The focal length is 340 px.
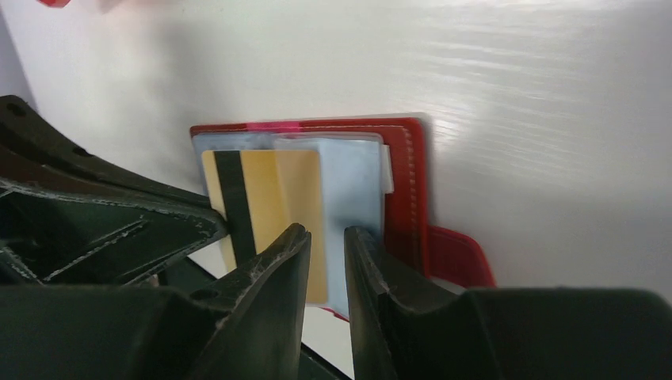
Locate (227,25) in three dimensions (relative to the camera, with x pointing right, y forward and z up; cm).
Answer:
(-5.2, 16.8, 8.0)

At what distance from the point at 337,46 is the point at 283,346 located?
106mm

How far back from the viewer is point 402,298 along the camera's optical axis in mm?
69

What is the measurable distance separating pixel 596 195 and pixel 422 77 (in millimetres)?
61

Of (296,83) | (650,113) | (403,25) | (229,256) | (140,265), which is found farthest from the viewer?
(229,256)

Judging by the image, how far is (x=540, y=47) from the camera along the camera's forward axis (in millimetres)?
90

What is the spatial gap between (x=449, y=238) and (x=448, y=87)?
0.05 m

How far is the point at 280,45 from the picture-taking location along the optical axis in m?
0.15

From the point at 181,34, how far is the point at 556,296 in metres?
0.22

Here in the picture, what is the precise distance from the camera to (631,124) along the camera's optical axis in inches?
3.28

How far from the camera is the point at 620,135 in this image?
8.5 centimetres

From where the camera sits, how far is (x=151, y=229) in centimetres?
16.6

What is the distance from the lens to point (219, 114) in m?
0.20

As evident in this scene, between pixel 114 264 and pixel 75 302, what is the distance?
6.44 inches

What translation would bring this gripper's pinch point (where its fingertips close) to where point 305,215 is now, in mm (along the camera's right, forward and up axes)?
(-11, 12, 5)

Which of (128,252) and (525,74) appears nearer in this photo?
(525,74)

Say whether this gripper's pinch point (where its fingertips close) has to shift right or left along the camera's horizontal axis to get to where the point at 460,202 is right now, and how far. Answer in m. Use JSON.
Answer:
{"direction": "right", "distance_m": 0.047}

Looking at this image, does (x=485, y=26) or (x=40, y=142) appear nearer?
(x=485, y=26)

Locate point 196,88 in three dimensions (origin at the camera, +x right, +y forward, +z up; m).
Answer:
(-0.082, 0.204, 0.060)

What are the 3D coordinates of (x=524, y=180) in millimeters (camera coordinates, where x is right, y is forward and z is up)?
(58, 104, 2)

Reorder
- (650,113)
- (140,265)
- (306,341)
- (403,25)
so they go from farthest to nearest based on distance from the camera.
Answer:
(306,341), (140,265), (403,25), (650,113)

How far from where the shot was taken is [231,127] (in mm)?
191

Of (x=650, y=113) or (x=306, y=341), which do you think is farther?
(x=306, y=341)

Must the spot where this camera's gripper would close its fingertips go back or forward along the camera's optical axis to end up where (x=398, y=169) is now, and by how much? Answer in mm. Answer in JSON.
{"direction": "back", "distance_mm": 23}

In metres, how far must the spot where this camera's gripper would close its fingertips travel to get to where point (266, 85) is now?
0.07

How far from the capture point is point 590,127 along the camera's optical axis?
0.09 meters

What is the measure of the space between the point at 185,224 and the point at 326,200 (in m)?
0.07
